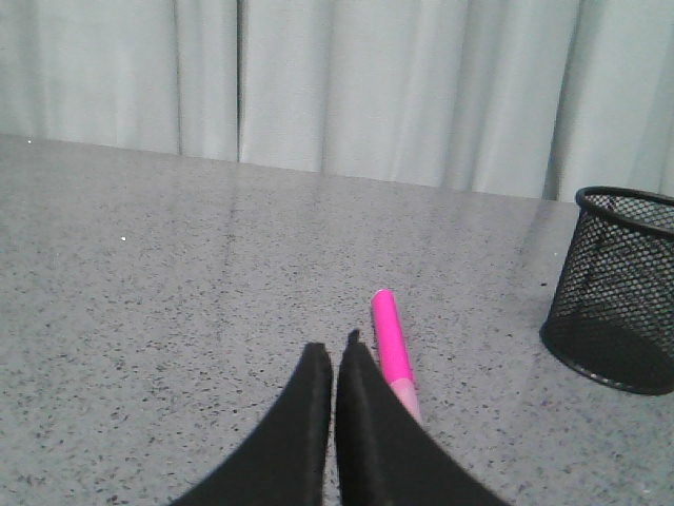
Q: For my depth test, please say which of the spot at pixel <504, 267> and the spot at pixel <15, 33> is the farther object.
A: spot at pixel <15, 33>
Q: how far away is the spot at pixel <198, 415> from the camera in this shot
In mm, please. Leave out the unit.
A: 235
Q: What is the direct line distance between the spot at pixel <504, 267> and the spot at pixel <411, 289>? In mm, please. Leave out the unit.
A: 111
